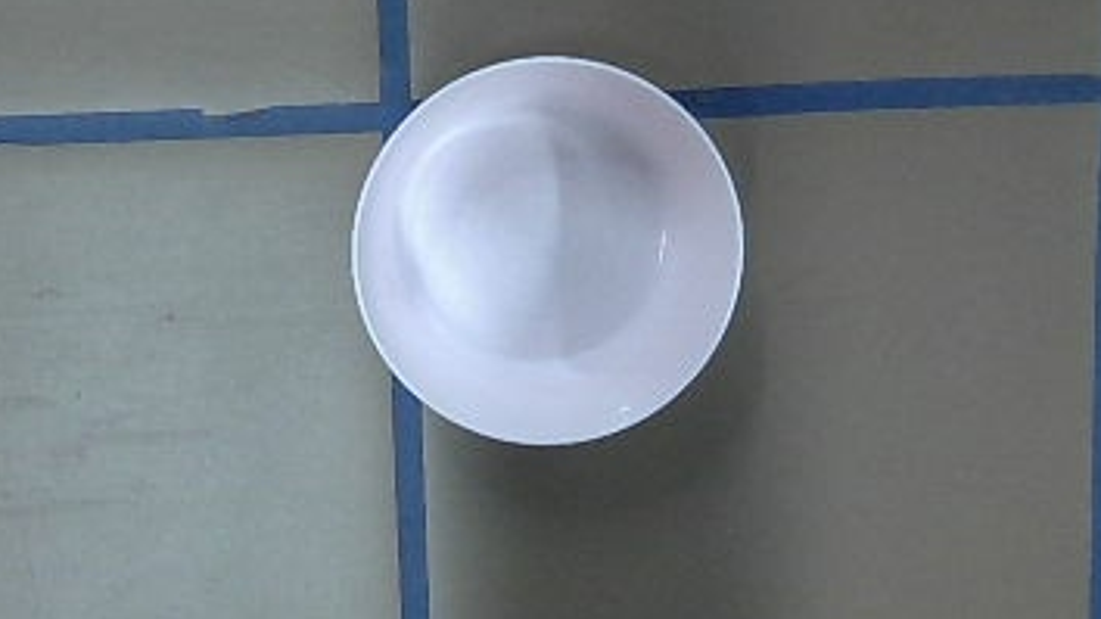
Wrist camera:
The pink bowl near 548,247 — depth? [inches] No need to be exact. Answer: 19 in.
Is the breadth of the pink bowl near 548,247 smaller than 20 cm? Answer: Yes.
